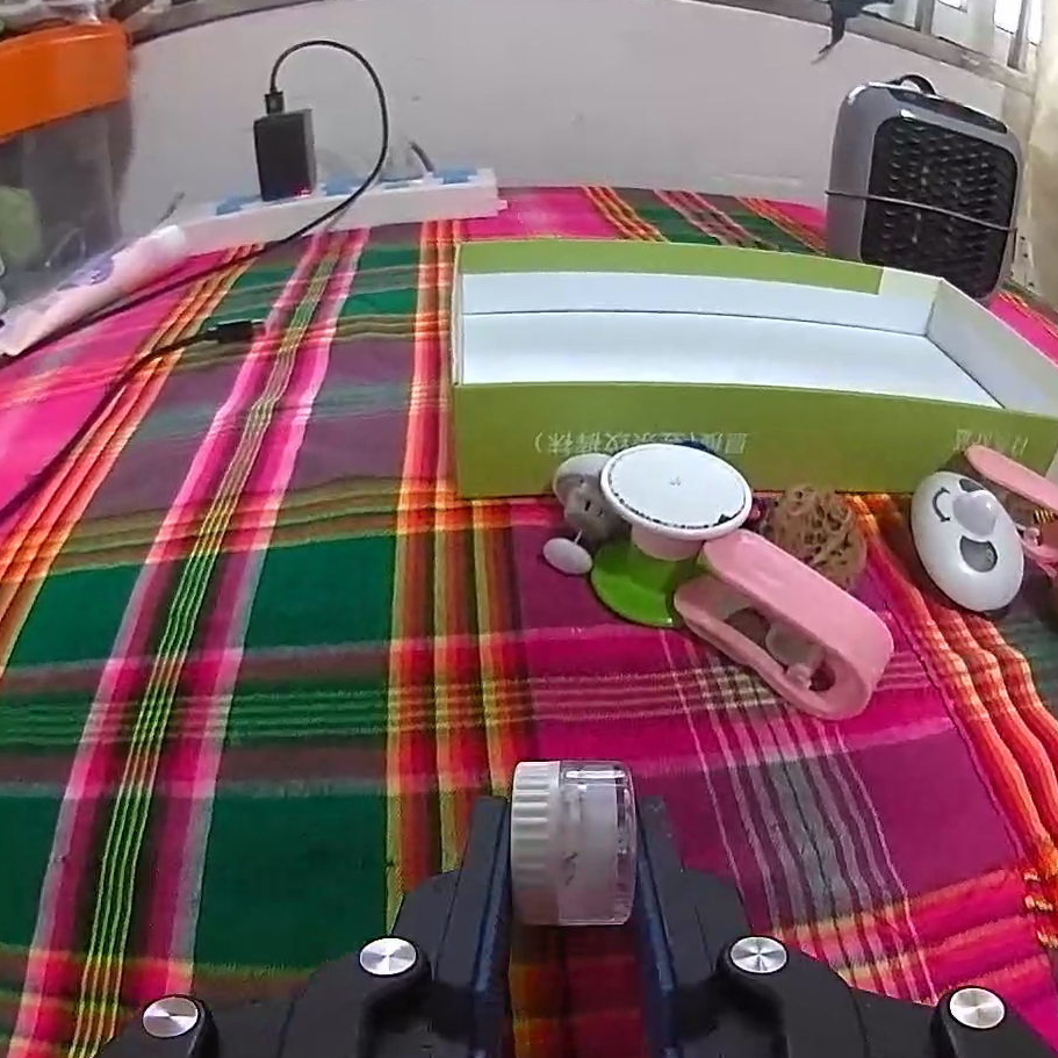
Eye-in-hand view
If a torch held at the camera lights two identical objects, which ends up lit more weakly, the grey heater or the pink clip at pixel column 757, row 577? the grey heater
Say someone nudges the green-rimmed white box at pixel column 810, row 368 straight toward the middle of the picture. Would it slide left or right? left
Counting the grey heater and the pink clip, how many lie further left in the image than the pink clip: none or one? none
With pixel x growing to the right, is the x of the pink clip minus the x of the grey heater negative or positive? negative
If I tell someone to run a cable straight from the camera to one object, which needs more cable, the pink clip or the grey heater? the grey heater
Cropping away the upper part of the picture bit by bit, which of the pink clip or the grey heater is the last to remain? the pink clip
